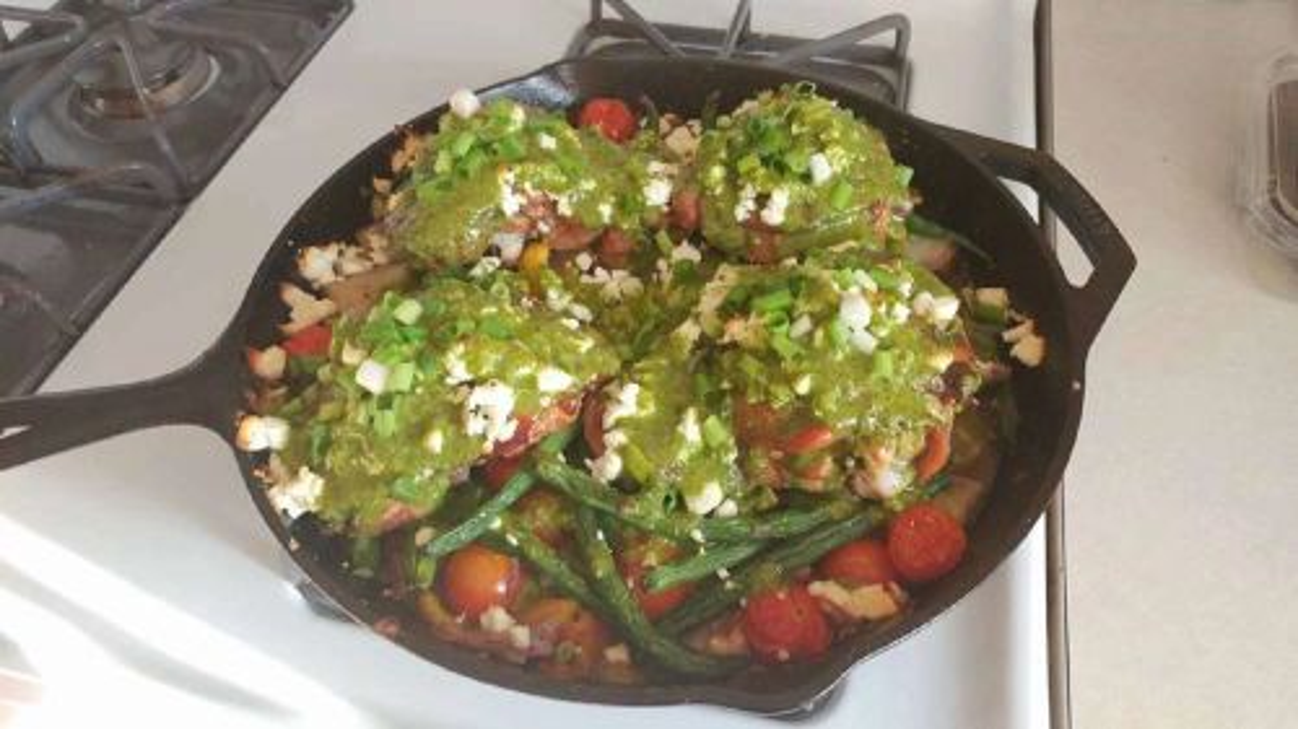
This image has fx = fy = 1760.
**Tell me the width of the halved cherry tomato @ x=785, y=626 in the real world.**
2.7 centimeters.

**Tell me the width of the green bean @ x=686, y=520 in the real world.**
0.9 centimeters.

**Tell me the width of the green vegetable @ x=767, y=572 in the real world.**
1.0 centimeters.

